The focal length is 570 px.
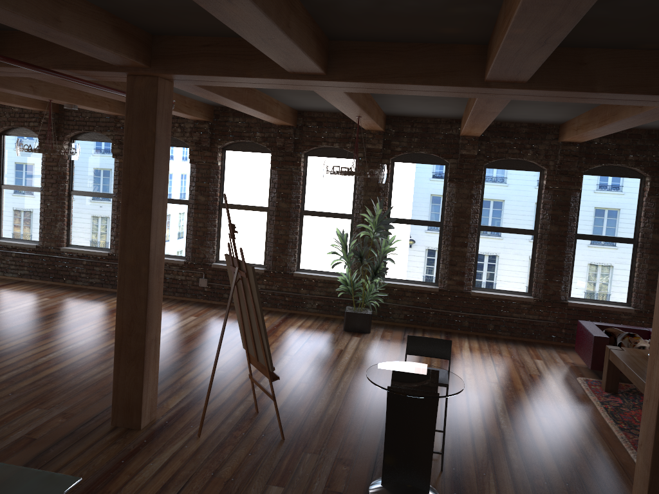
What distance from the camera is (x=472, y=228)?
908cm

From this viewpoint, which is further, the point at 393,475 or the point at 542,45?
the point at 393,475

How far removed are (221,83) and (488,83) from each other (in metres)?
2.24

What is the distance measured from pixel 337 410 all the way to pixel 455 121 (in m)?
5.07

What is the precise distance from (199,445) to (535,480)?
110 inches

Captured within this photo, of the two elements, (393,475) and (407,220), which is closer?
(393,475)

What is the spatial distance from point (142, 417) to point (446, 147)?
6029mm

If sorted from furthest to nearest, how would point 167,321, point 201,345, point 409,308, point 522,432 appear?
1. point 409,308
2. point 167,321
3. point 201,345
4. point 522,432

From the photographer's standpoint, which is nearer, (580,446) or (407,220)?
(580,446)

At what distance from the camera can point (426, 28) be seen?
3.83 meters

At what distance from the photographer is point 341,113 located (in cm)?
927

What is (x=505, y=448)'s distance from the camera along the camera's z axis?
5214 millimetres

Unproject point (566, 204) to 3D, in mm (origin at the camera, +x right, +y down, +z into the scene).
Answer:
(3641, -253, 8753)

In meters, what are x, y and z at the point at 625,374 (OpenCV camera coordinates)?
(3.22, 1.67, 6.22)

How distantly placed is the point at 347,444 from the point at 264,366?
39.7 inches

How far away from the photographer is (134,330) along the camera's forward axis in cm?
497

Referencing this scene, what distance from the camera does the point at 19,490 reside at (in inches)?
120

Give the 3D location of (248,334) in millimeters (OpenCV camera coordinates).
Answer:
(-742, 1044, 5241)

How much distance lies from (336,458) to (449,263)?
16.1 feet

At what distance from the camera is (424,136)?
9.05m

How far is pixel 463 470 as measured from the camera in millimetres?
4743

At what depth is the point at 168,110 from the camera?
5.02 m

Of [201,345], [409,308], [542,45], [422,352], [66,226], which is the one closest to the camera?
[542,45]
